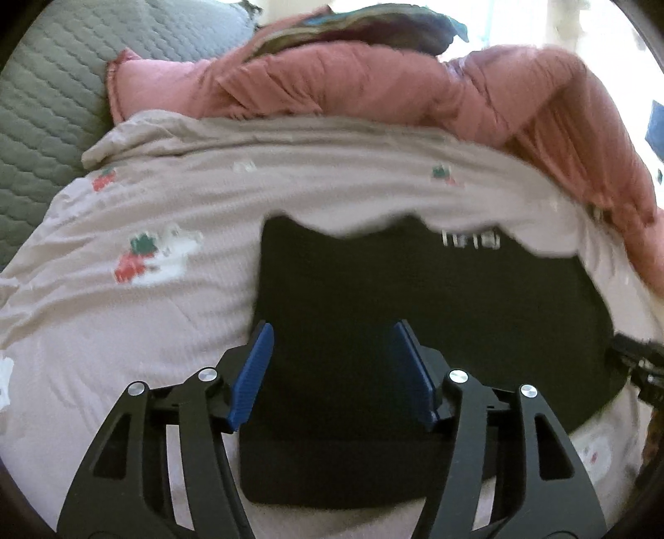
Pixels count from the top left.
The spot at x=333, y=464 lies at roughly 111 mm from the camera.
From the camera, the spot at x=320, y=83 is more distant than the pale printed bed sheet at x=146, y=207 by 114 mm.
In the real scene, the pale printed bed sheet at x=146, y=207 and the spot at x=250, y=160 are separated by 172 mm, point to point.
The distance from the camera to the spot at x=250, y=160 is 353 mm.
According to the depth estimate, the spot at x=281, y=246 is 209 mm from the camera.
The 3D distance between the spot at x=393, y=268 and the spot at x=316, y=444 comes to 156 mm.
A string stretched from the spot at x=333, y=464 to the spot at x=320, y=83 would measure 494 mm.
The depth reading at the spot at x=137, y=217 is 236 mm.
